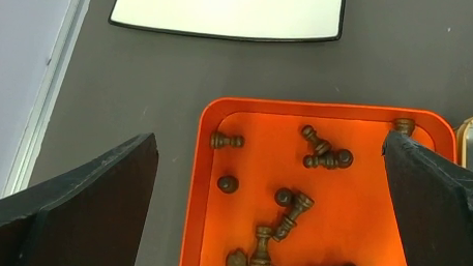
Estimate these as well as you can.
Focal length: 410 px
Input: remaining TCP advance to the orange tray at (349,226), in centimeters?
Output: Approximately 4.4 cm.
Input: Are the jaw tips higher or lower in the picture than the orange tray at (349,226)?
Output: Higher.
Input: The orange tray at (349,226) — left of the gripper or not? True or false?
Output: false
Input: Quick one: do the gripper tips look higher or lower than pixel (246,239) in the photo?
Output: Higher.
